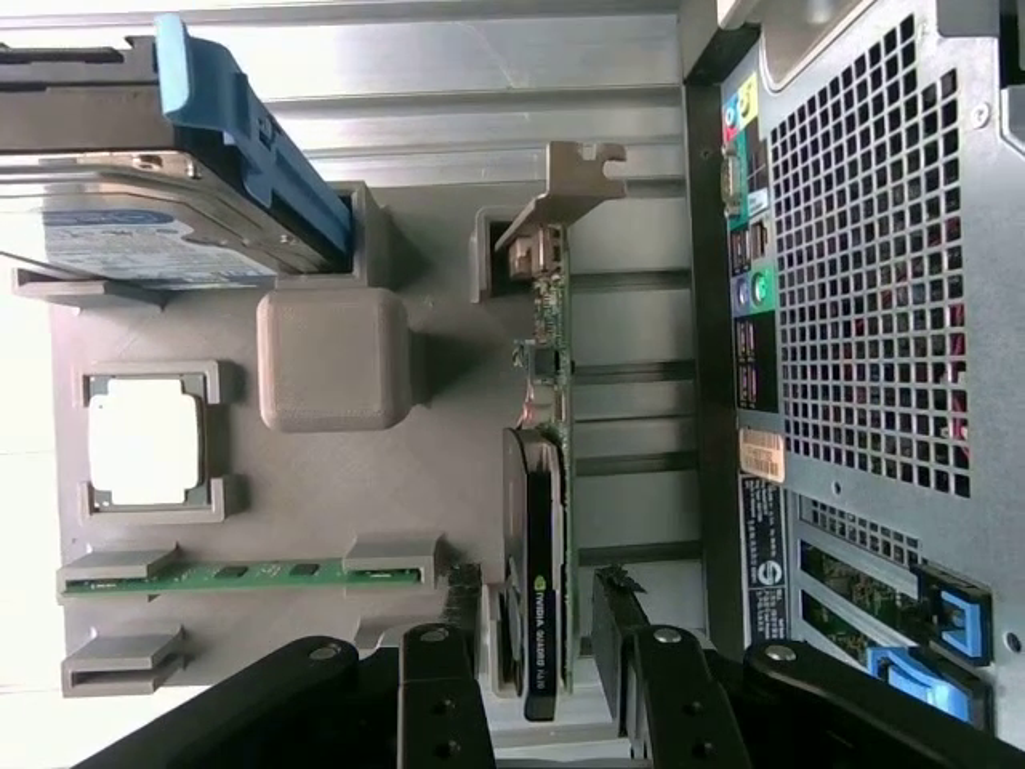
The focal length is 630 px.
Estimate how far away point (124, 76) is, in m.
0.113
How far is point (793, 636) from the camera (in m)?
0.254
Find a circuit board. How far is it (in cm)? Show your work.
Pixel: (183, 575)
Edge pixels: (69, 582), (414, 569)
Size in pixels = √((414 - 69)² + (582 - 569)²) = 345 px
Actual size ≈ 13.4 cm
Depth = focal length · actual size / size in pixels = 630 · 13.4 / 345 = 24.5 cm
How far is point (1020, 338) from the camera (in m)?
0.118
